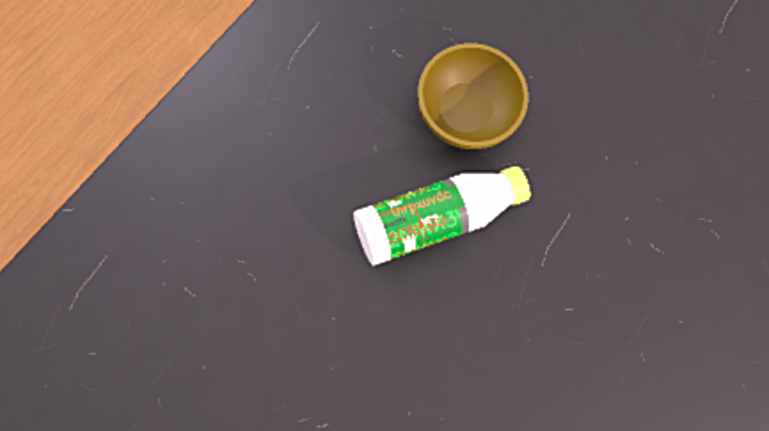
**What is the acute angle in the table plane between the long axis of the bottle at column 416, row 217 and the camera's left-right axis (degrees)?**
21

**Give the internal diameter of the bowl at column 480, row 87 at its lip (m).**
0.086

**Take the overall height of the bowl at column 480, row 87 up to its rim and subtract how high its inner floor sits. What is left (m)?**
0.033

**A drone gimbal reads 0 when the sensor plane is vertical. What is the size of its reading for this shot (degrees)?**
76

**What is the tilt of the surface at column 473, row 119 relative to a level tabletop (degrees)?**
1

